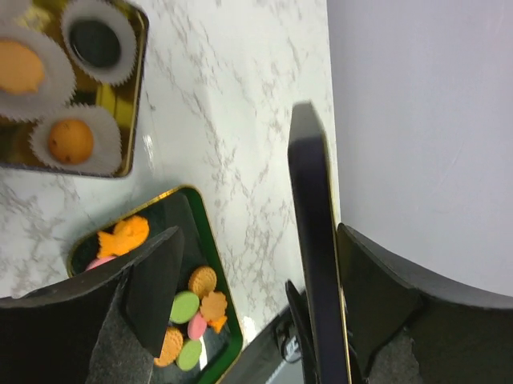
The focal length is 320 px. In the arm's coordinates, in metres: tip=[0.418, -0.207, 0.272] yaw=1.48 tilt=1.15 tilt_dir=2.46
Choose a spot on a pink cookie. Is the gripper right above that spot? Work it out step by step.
Pink cookie: at (196, 328)
Where the gripper would land: (257, 232)
Gap right in the picture ≈ 0.165 m (measured in the arm's xy plane; from this camera angle, the point appears left of the landing spot)
Gap up in the picture ≈ -0.179 m
Picture right, in the arm's axes = (cos(yaw), sin(yaw)) = (cos(1.48), sin(1.48)) = (0.091, 0.996)
Picture up, in the arm's axes = (-sin(yaw), cos(yaw)) = (-0.996, 0.091)
Move = gap right × picture right + gap up × picture up = 0.165 × (0.091, 0.996) + (-0.179) × (-0.996, 0.091) = (0.193, 0.148) m
Target = tip + move = (0.418, -0.207) + (0.193, 0.148) = (0.611, -0.059) m
Distance to move = √(0.193² + 0.148²) = 0.243 m
Lined up (within 0.02 m)? 0.243 ≥ 0.02, so no
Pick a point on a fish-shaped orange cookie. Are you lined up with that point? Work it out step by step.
Fish-shaped orange cookie: at (131, 234)
Where the gripper would land: (257, 232)
Gap right in the picture ≈ 0.064 m (measured in the arm's xy plane; from this camera angle, the point appears left of the landing spot)
Gap up in the picture ≈ -0.031 m
Picture right, in the arm's axes = (cos(yaw), sin(yaw)) = (cos(1.48), sin(1.48)) = (0.091, 0.996)
Picture up, in the arm's axes = (-sin(yaw), cos(yaw)) = (-0.996, 0.091)
Move = gap right × picture right + gap up × picture up = 0.064 × (0.091, 0.996) + (-0.031) × (-0.996, 0.091) = (0.037, 0.061) m
Target = tip + move = (0.418, -0.207) + (0.037, 0.061) = (0.455, -0.146) m
Distance to move = √(0.037² + 0.061²) = 0.071 m
Lined up (within 0.02 m)? 0.071 ≥ 0.02, so no
